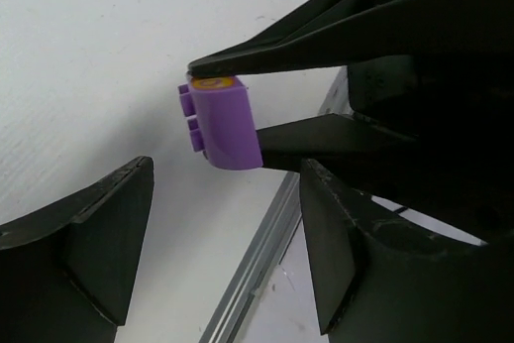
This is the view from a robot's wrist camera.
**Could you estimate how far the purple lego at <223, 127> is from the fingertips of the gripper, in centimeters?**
1.7 centimeters.

